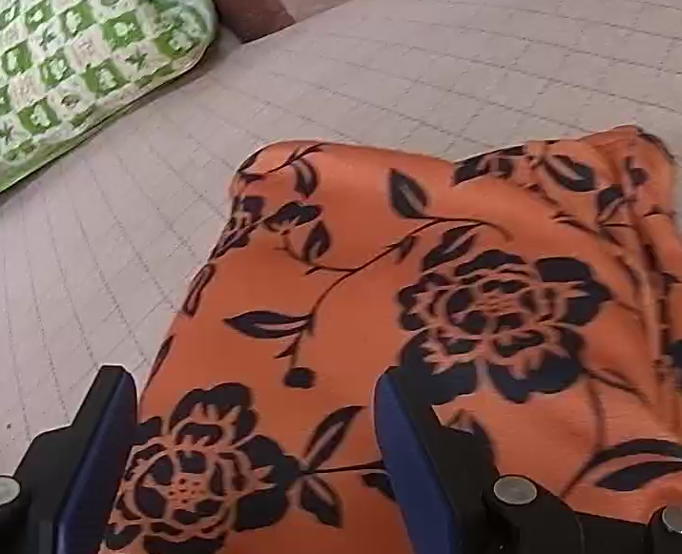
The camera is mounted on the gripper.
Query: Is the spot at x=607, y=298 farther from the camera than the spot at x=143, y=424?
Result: no
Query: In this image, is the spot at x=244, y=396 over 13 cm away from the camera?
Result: yes
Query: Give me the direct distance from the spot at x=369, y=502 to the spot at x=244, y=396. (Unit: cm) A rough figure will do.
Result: 6 cm
